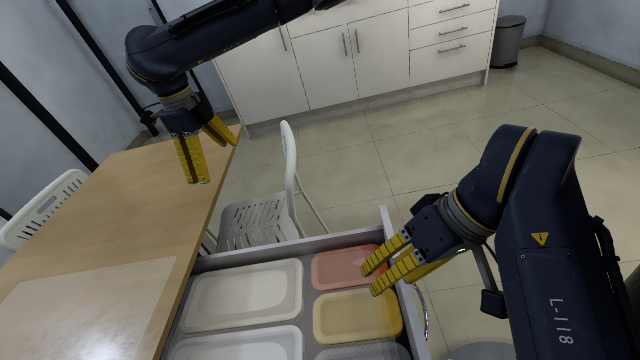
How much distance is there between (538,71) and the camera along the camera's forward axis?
2.30m

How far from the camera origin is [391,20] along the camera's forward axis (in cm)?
197.6

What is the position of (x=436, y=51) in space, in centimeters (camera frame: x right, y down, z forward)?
(89.2, -98.3, 212.1)

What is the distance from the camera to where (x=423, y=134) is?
2.02 meters

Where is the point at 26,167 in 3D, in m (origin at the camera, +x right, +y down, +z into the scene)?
(-2.292, -0.098, 2.163)

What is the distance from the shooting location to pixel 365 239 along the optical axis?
0.64 meters

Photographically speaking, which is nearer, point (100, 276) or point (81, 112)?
point (100, 276)

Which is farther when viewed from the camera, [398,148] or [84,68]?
[84,68]

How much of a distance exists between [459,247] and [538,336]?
0.363 feet

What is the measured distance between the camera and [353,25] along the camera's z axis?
1.99 meters

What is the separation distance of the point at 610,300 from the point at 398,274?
7.31 inches

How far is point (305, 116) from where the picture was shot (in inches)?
98.79

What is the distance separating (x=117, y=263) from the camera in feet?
2.16

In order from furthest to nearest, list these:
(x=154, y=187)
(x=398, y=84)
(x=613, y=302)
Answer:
(x=398, y=84)
(x=154, y=187)
(x=613, y=302)

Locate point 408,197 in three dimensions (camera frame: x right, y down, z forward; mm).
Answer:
(511, 101, 1599)

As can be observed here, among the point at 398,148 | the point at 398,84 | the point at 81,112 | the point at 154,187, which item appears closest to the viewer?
the point at 154,187

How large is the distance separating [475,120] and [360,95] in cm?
89.4

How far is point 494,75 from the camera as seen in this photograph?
95.19 inches

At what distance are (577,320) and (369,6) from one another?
2.16 m

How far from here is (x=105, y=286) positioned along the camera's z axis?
612mm

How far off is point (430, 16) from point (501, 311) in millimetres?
2211

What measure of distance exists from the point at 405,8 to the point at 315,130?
110.9 cm

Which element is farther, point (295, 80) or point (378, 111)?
point (378, 111)
